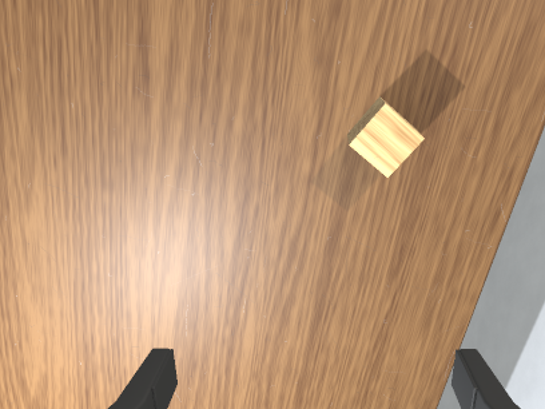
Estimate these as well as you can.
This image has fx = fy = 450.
Input: Tell me how far it is between the cube near (384,138) and point (187,74). I need it in meters. A rough figure will do. Just the number.
Output: 0.13
Input: How much more distant from the viewpoint is point (241,266) than the cube near (384,138), in meters? A rough figure will do. Just the number.
Output: 0.08
Input: Depth check: is point (217,270) in front of point (187,74) from the camera's point of view? (Y/N)
Output: N
Input: Which is farther out, point (265,154) or point (68,324)?
Output: point (68,324)
Input: Depth estimate for point (405,34), please. I need it in meters. A rough figure will do. Just the number.
Output: 0.27
Input: Please verify whether the lens is less than 0.16 m from point (299,325). (Y/N)
Output: N
Input: How much is the distance from point (241,266) to point (217,270), in meters? A rough figure will do. Just the number.
Output: 0.02
Input: From point (299,325), how far is point (68,324), in meters? A rough figure will do. Just the number.
Output: 0.19
